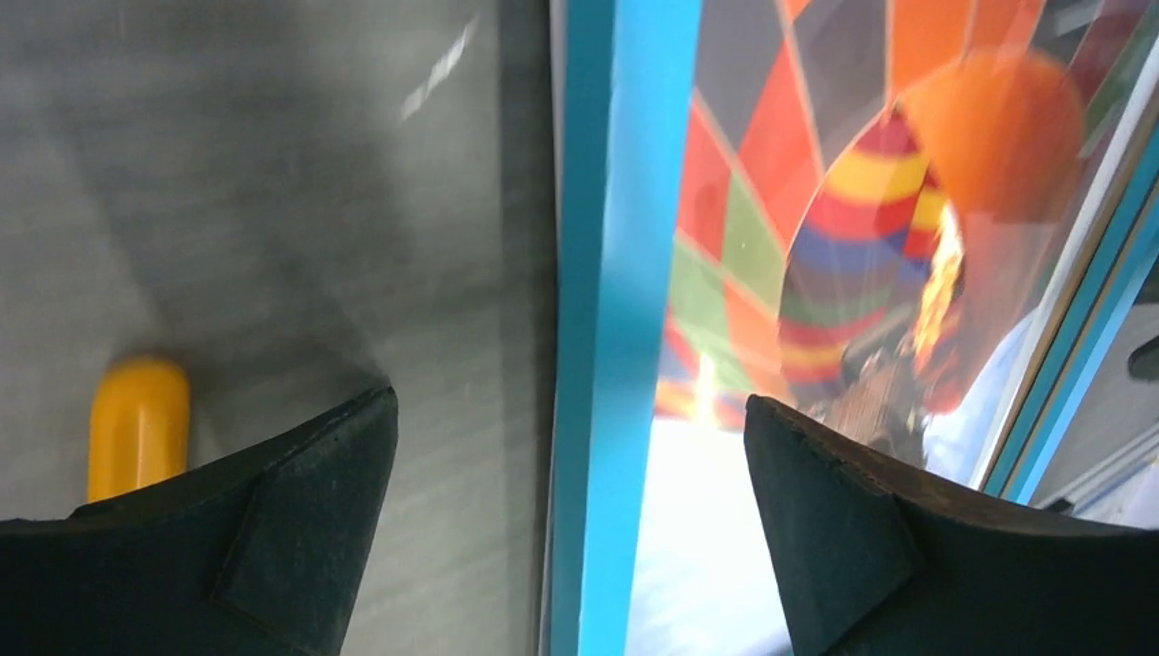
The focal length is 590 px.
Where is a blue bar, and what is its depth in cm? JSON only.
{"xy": [1128, 246], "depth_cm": 31.1}
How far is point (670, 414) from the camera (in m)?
0.203
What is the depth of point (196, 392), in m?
0.127
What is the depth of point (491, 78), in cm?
12.9
